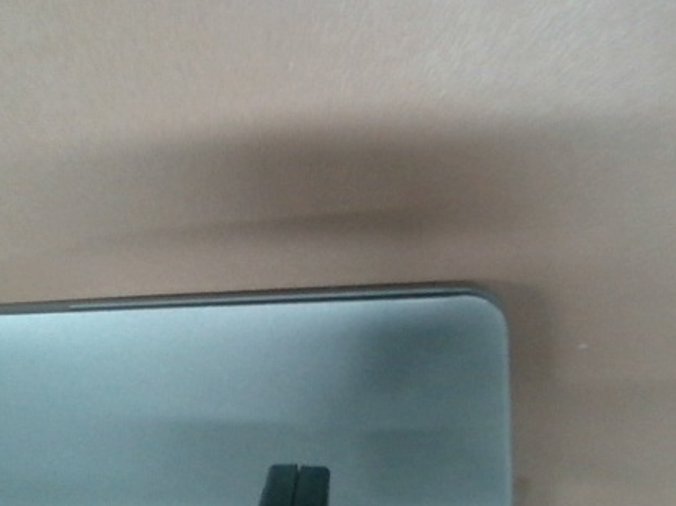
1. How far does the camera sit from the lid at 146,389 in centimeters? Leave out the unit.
19.1
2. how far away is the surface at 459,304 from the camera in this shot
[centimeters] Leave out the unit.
16.8
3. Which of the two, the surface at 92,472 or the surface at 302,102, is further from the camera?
surface at 92,472
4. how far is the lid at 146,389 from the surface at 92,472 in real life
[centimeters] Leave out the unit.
3.9
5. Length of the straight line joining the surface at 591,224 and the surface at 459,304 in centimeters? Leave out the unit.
4.1
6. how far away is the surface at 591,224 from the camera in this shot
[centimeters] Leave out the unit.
16.6
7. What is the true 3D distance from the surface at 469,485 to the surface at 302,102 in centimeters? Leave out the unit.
11.8
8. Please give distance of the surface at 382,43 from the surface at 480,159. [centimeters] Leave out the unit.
3.9
